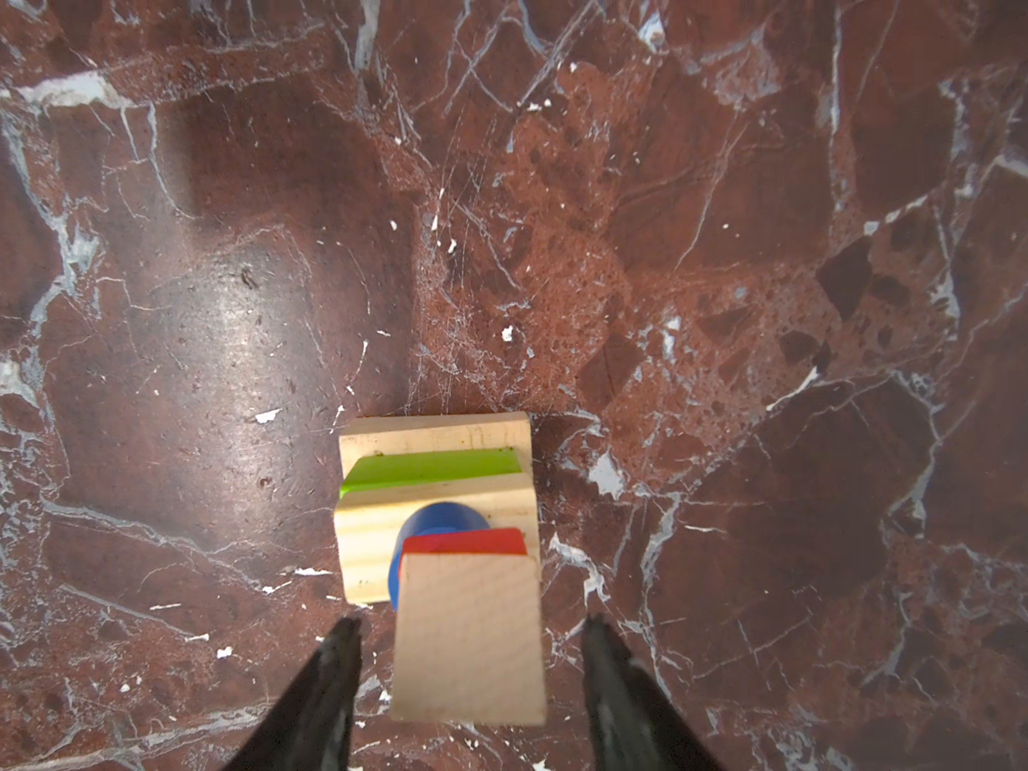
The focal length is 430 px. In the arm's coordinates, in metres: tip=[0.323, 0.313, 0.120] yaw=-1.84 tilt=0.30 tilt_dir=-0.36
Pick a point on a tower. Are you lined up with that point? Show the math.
Tower: pixel (372, 554)
Where the gripper would land: (460, 636)
Offset right in the picture ≈ -0.024 m
Offset up in the picture ≈ -0.002 m
Picture right, in the arm's axes = (cos(yaw), sin(yaw)) = (cos(-1.84), sin(-1.84)) = (-0.266, -0.964)
Picture up, in the arm's axes = (-sin(yaw), cos(yaw)) = (0.964, -0.266)
Move = offset right × picture right + offset up × picture up = -0.024 × (-0.266, -0.964) + (-0.002) × (0.964, -0.266) = (0.004, 0.024) m
Target = tip + move = (0.323, 0.313) + (0.004, 0.024) = (0.327, 0.337) m
Length of the move = √(0.004² + 0.024²) = 0.024 m
Lined up (within 0.02 m)? 0.024 ≥ 0.02, so no
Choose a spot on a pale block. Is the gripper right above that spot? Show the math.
Pale block: pixel (469, 641)
Where the gripper would land: (460, 636)
Offset right in the picture ≈ 0.002 m
Offset up in the picture ≈ 0.005 m
Picture right, in the arm's axes = (cos(yaw), sin(yaw)) = (cos(-1.84), sin(-1.84)) = (-0.266, -0.964)
Picture up, in the arm's axes = (-sin(yaw), cos(yaw)) = (0.964, -0.266)
Move = offset right × picture right + offset up × picture up = 0.002 × (-0.266, -0.964) + 0.005 × (0.964, -0.266) = (0.004, -0.003) m
Target = tip + move = (0.323, 0.313) + (0.004, -0.003) = (0.327, 0.310) m
Length of the move = √(0.004² + (-0.003)²) = 0.005 m
Lined up (within 0.02 m)? 0.005 < 0.02, so yes
